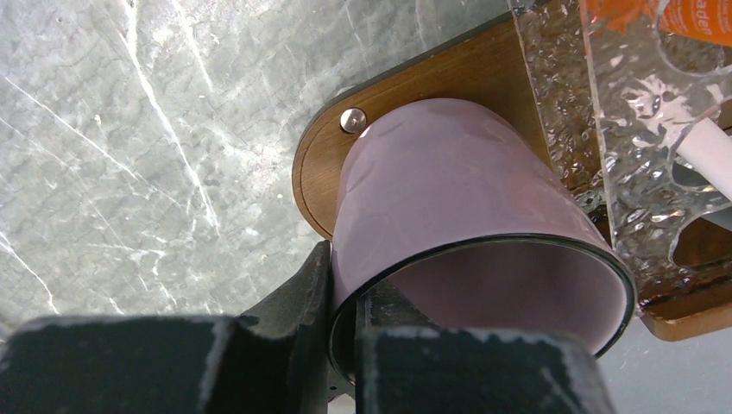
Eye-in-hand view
Give the 3D distance separating the surface at (97, 267) and the surface at (221, 132). Roughly is fine.
Answer:
They're about 142mm apart.
which is deeper the surface at (293, 26) or the surface at (101, 313)
Answer:
The surface at (101, 313) is further.
Report the depth value at the surface at (369, 139). Roughly is fine.
Answer:
The surface at (369, 139) sits about 148mm away.
is the surface at (221, 132) more distant from the lens than the surface at (97, 267)
Answer:
no
Less than 400mm between the lens and the surface at (92, 296)?
Answer:
yes
Report the point-to-point distance between the surface at (92, 296) and the surface at (146, 310). Roughly is fine.
Answer:
Straight line: 36mm.
What's the camera's distance to the surface at (146, 310)? Roughly is fine.
Answer:
About 277mm.
